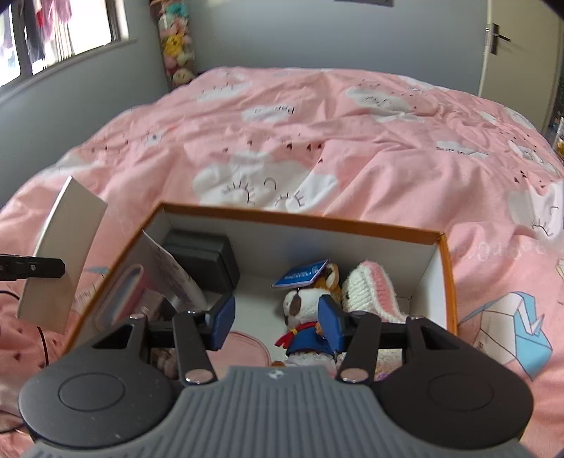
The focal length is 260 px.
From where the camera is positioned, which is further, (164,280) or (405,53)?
(405,53)

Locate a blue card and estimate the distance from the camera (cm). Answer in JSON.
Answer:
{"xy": [301, 275], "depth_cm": 26.3}

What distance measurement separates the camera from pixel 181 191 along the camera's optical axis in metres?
0.424

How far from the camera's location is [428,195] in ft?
1.011

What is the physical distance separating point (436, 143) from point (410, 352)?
0.659 metres

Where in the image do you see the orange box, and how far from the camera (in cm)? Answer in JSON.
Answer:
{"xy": [303, 220], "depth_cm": 23.9}

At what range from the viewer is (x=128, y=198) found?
378 mm

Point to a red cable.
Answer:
(44, 348)

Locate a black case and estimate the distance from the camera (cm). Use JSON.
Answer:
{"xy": [204, 261], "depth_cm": 27.2}

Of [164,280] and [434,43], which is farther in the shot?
[434,43]

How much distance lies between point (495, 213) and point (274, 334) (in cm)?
34.6

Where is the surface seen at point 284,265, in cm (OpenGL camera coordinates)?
(0.7, -3.1, -29.7)

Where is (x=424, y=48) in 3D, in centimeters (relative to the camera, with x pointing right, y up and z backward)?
(106.1, 136.8, -132.7)

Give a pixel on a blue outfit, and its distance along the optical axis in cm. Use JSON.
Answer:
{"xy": [306, 340], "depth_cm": 21.5}

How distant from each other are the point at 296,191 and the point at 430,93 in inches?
34.93

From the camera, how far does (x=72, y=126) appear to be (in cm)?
117.5

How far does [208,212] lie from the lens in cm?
26.4

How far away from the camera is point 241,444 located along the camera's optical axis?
3.6cm

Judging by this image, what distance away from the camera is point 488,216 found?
28.5cm

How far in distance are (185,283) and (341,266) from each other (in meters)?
0.159

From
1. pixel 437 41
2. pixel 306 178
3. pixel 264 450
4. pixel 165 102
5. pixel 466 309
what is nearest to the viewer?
pixel 264 450

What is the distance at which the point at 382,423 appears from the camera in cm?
4.0
